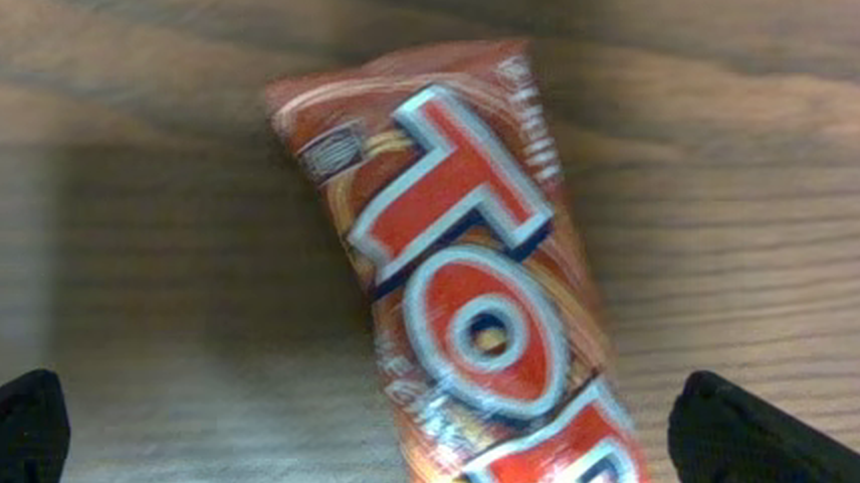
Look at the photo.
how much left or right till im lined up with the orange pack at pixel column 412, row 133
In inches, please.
0.3 to the right
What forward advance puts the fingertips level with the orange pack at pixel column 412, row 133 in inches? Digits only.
1.5
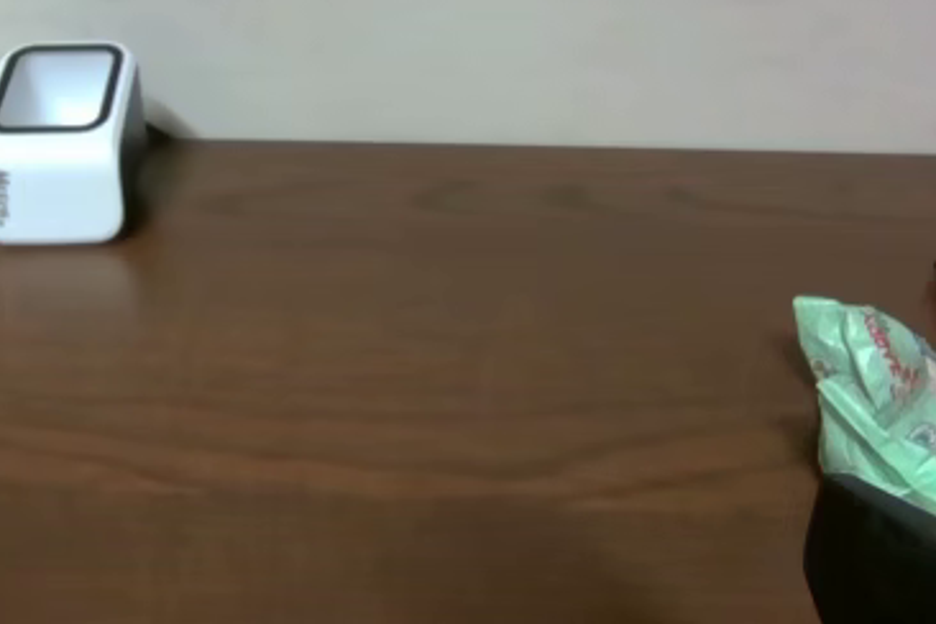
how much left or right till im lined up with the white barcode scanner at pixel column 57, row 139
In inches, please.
6.8 to the left
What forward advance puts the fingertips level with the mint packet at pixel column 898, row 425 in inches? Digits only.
6.8
